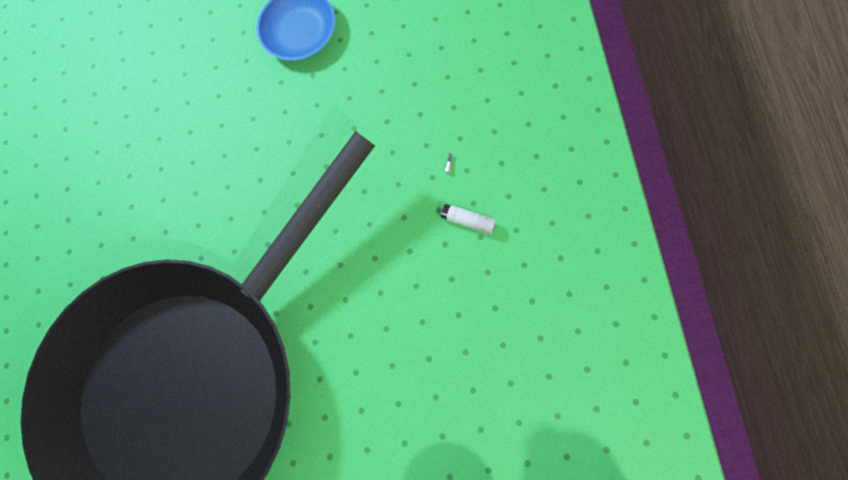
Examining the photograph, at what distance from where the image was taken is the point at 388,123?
60.1cm

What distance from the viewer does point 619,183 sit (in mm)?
562

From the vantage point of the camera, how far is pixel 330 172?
20.55 inches

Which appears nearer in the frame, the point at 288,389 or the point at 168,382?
the point at 288,389

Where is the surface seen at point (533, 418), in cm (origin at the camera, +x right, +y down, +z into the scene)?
(9.4, 15.3, 52.2)

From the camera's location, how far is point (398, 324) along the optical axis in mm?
554

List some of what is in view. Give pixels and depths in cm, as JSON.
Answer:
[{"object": "battery", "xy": [468, 218], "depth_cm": 55.5}]

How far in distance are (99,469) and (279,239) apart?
10.49 inches

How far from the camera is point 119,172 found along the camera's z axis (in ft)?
2.033

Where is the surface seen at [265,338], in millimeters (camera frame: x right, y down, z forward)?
(-143, 89, 551)

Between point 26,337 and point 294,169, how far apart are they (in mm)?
305

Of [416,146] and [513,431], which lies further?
[416,146]

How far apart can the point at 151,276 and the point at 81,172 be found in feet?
0.526

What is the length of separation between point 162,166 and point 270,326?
0.720ft

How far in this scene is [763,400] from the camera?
3.298 ft

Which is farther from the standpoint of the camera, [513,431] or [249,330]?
[249,330]

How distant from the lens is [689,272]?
1.177 m

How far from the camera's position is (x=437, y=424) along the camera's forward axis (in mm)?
530
